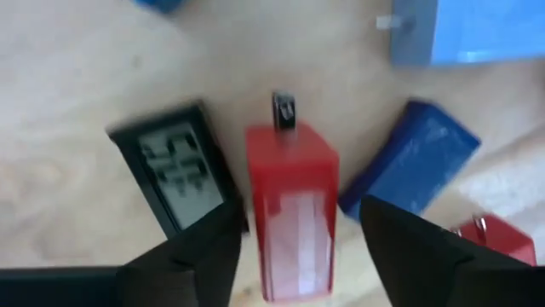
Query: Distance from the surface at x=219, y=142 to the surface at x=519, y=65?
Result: roughly 14.4 centimetres
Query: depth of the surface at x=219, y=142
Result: roughly 12.3 centimetres
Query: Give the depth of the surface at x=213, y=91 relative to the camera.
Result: roughly 11.4 centimetres
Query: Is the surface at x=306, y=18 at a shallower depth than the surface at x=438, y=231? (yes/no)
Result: no
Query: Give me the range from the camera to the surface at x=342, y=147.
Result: roughly 13.2 centimetres
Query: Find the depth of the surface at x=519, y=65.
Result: roughly 12.8 centimetres
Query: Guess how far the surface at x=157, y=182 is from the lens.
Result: roughly 11.2 centimetres
